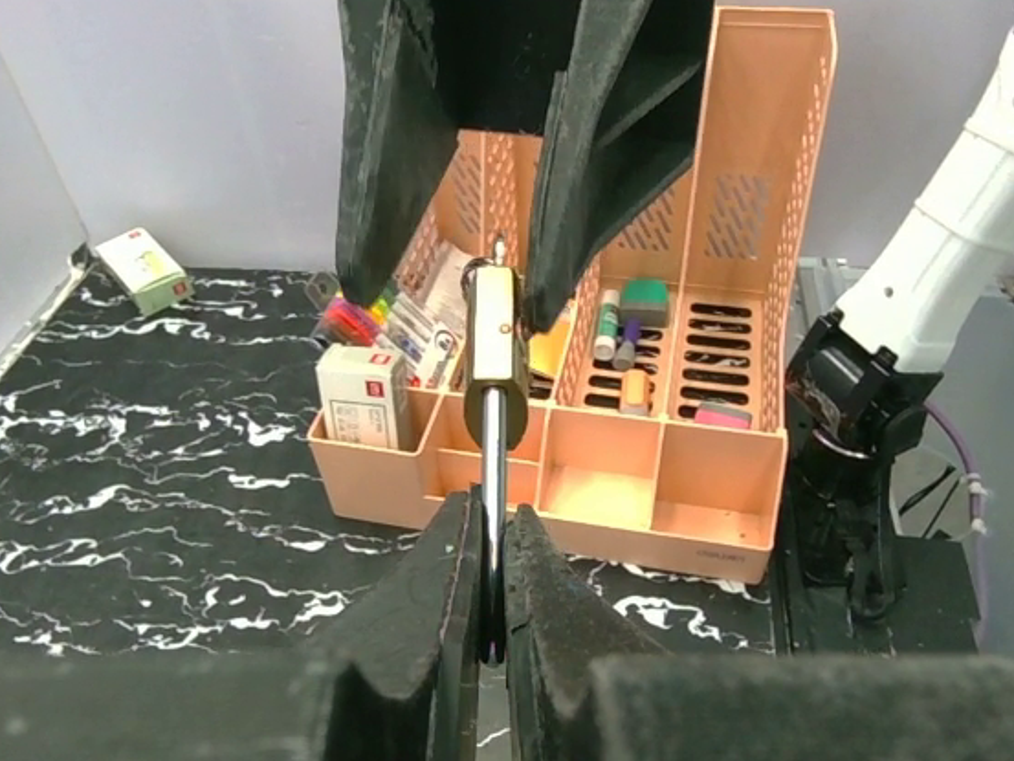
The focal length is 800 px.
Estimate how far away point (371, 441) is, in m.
0.567
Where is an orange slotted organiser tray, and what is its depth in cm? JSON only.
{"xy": [651, 490], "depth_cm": 54.7}
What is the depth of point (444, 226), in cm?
76.8
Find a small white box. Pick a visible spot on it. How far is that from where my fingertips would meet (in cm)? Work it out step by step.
Where the fingertips would meet: pixel (491, 514), depth: about 14.9 cm
Small white box: pixel (365, 402), depth: about 55.2 cm
Ahead = object depth - fingertip depth = 55.2 - 14.9 = 40.3 cm
Right of the fingertips: about -9.4 cm
Down from the fingertips: about -3.0 cm
Distance = sqrt(ahead^2 + right^2 + down^2) = sqrt(40.3^2 + (-9.4)^2 + (-3.0)^2) = 41.5 cm
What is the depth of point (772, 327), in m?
0.676
